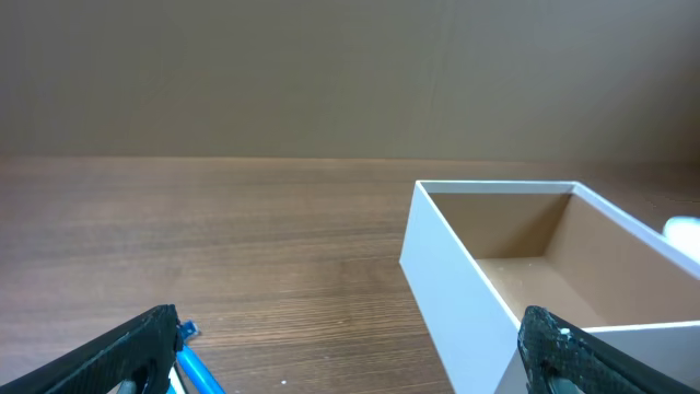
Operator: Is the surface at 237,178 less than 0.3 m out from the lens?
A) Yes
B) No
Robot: B
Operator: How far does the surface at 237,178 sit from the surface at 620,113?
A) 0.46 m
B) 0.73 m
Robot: B
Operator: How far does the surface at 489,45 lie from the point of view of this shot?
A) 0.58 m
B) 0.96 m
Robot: A
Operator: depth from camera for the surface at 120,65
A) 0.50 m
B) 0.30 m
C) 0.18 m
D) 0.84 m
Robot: A
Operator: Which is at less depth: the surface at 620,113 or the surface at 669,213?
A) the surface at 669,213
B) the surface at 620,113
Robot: A
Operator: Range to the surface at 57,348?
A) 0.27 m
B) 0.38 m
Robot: A
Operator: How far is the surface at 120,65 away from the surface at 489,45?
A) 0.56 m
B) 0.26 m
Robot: A
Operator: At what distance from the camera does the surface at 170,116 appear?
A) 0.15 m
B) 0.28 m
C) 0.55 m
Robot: C
